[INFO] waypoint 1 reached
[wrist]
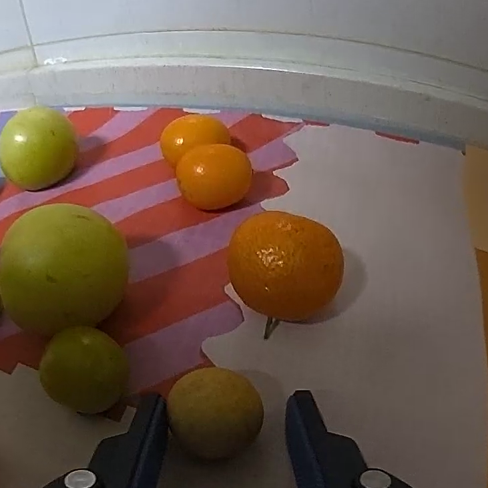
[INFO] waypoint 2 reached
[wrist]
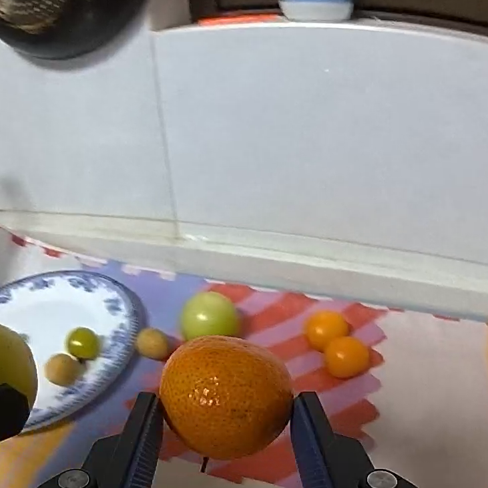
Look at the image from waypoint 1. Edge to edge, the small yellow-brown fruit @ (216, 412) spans 2.7 cm.
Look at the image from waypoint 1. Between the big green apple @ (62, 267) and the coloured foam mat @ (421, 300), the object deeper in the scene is the coloured foam mat.
